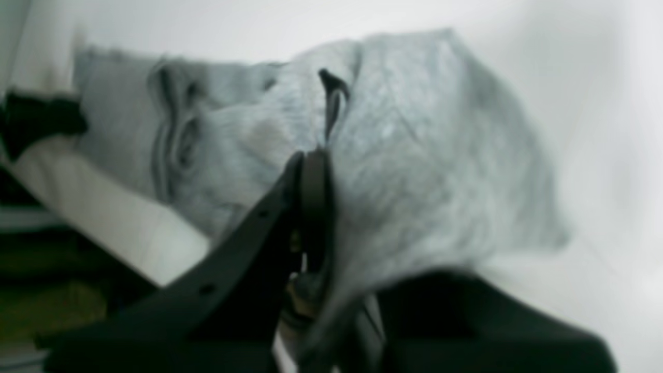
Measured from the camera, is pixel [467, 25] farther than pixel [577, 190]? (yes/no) Yes.
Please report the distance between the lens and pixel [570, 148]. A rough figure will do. 16 cm.
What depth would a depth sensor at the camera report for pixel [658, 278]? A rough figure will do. 14 cm.
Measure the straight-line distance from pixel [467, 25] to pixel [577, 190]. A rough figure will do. 12 cm.
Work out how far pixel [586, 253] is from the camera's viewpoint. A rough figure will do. 15 cm.
